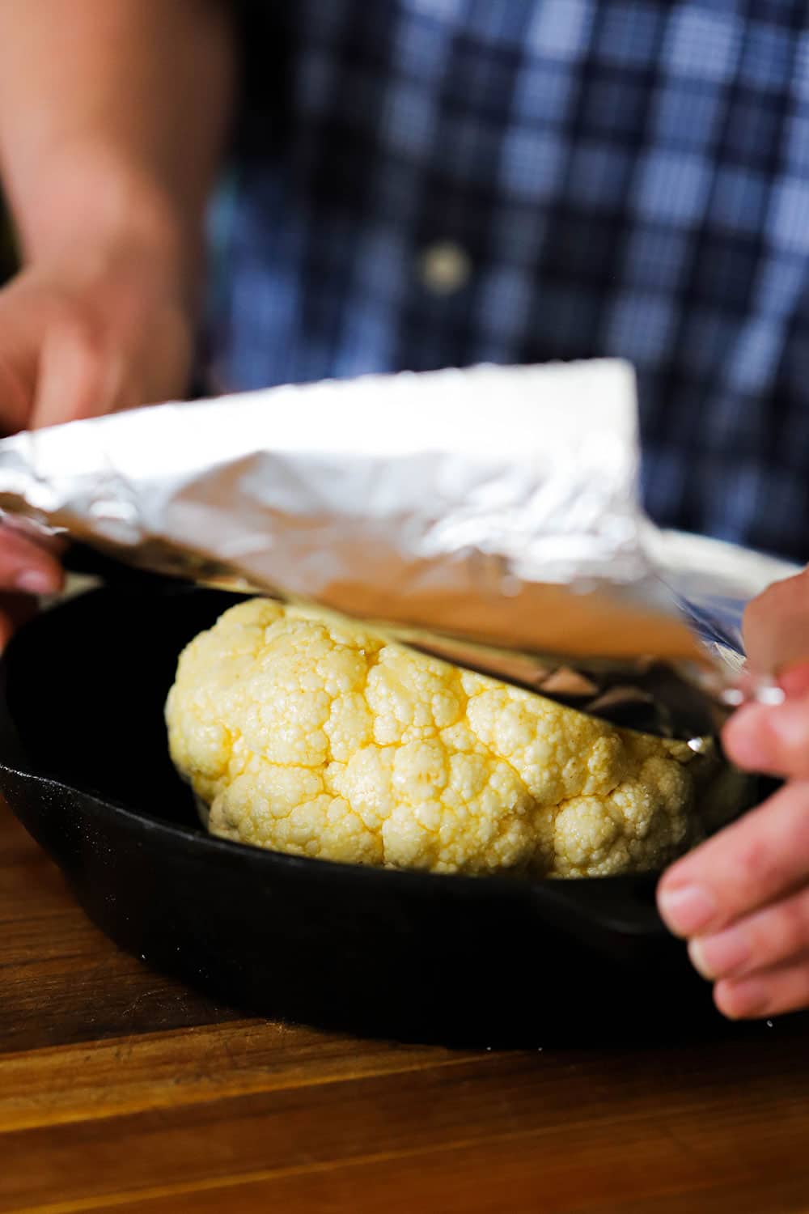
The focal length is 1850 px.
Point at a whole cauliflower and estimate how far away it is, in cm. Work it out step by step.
Position in the image: (413, 759)
Edges: (171, 701), (700, 827)
Size in pixels = √((700 − 171)² + (827 − 701)²) = 544 px
Actual size ≈ 16.0 cm
Depth = focal length × actual size ÷ size in pixels = 1850 × 16.0 ÷ 544 = 54.4 cm
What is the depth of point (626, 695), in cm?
47.8
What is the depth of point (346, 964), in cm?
49.0
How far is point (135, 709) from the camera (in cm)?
62.2
